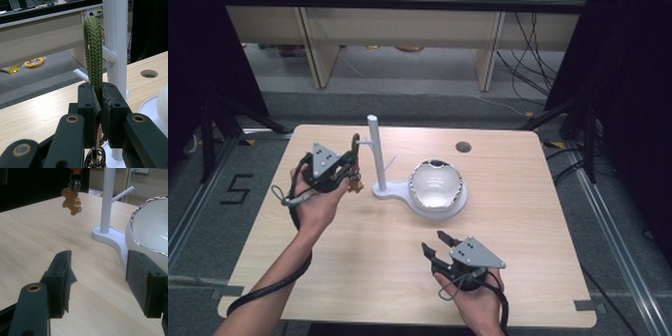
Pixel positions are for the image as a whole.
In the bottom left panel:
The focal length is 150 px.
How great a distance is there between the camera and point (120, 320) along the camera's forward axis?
0.190 metres

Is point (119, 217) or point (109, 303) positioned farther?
point (119, 217)

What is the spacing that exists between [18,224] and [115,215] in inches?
11.01

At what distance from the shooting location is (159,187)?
4.894 feet

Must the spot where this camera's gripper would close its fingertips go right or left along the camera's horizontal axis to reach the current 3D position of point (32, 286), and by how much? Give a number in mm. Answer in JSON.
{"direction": "left", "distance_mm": 33}

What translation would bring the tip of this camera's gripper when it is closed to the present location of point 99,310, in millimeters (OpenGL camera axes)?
(11, -71, -89)

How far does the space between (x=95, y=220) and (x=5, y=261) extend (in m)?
0.258

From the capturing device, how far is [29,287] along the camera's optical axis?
0.069 m

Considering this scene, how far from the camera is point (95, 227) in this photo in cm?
36.8

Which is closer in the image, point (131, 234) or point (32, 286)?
point (32, 286)

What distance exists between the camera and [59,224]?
0.406 meters

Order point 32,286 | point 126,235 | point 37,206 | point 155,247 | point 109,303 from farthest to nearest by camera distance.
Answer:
point 37,206, point 155,247, point 126,235, point 109,303, point 32,286

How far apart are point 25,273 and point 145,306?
22.0 centimetres

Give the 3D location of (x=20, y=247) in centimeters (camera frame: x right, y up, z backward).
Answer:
(-13.2, 1.0, -31.7)

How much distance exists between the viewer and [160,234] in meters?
0.260

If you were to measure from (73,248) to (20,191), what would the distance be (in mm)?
533

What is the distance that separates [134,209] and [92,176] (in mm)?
1570

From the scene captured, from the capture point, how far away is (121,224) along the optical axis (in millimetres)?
411

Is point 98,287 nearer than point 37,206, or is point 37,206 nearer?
point 98,287

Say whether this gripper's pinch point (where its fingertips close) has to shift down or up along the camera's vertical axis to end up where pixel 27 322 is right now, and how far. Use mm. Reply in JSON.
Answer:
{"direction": "down", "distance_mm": 17}

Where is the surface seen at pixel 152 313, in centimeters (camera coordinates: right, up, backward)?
(3.4, -3.1, -7.6)

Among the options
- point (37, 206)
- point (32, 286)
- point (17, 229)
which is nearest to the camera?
point (32, 286)

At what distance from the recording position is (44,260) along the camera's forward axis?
283 mm

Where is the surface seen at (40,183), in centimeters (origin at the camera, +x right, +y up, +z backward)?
(-21.7, 34.0, -75.5)

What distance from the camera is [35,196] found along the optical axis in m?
0.759

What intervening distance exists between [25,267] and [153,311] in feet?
0.773

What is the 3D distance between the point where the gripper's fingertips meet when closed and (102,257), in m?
0.183
